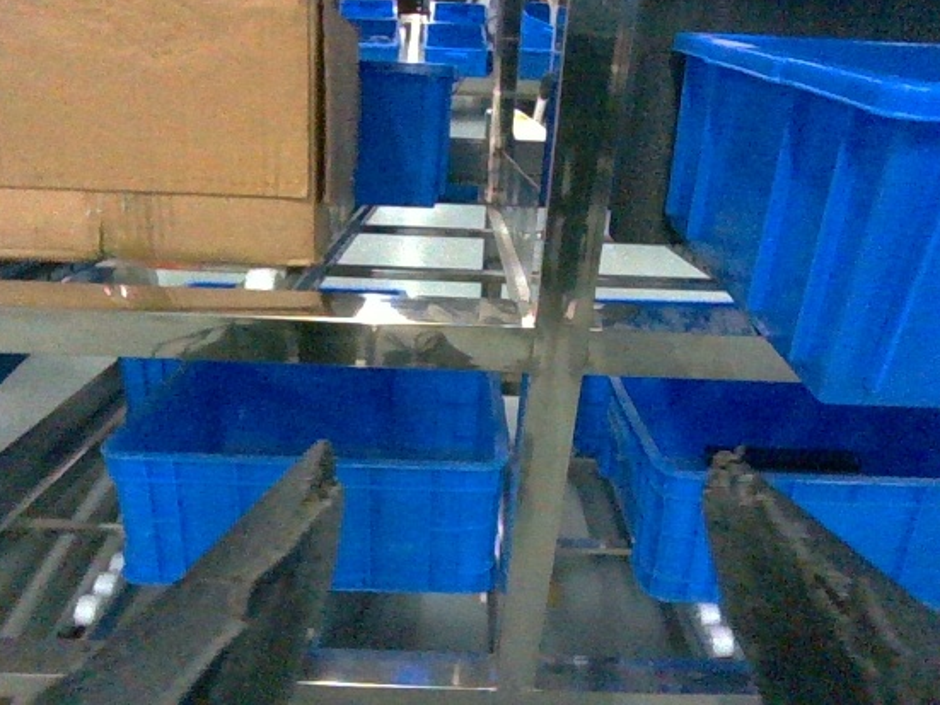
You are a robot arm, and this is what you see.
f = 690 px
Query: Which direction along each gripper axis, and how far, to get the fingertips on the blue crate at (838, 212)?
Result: It's 190 mm to the right, 66 mm down and 264 mm forward in the gripper's frame.
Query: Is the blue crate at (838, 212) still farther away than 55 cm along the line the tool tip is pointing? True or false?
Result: false
